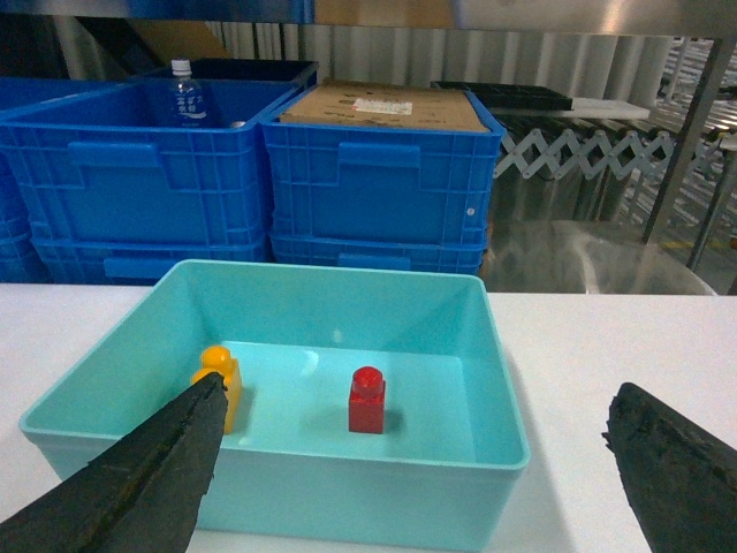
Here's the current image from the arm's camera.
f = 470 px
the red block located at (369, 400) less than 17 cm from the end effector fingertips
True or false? False.
